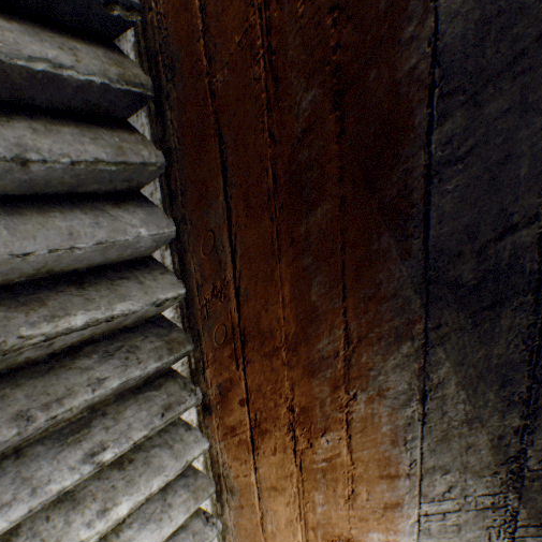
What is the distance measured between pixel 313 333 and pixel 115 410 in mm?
998

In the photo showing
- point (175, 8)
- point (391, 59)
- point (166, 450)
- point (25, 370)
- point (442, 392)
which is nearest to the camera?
point (391, 59)

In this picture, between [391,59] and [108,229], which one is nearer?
[391,59]

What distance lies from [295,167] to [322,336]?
0.63 m

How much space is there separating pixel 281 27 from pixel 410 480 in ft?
5.33

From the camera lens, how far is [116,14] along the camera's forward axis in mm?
1473

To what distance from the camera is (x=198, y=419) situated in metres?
1.90

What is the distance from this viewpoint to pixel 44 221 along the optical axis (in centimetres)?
127

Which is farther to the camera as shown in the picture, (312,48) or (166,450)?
(166,450)

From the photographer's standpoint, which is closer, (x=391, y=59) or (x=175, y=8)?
(x=391, y=59)

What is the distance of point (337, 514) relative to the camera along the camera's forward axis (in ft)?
4.75

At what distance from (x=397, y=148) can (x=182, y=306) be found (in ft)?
4.02

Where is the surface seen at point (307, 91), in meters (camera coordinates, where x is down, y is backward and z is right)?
(-0.57, -1.17, 0.12)

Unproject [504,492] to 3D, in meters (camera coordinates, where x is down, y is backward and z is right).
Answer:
(0.69, -1.03, 0.73)

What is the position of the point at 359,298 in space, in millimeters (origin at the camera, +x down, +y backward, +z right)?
(103, -1196, 306)

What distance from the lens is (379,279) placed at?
114 centimetres

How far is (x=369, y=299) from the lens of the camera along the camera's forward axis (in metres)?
1.17

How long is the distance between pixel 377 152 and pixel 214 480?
197 centimetres

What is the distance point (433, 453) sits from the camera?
1141 mm

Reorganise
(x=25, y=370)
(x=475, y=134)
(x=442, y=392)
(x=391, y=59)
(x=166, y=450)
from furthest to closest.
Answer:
1. (x=166, y=450)
2. (x=25, y=370)
3. (x=442, y=392)
4. (x=391, y=59)
5. (x=475, y=134)

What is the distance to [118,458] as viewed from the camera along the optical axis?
1.59m

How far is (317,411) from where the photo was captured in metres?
1.40

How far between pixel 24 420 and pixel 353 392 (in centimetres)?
121
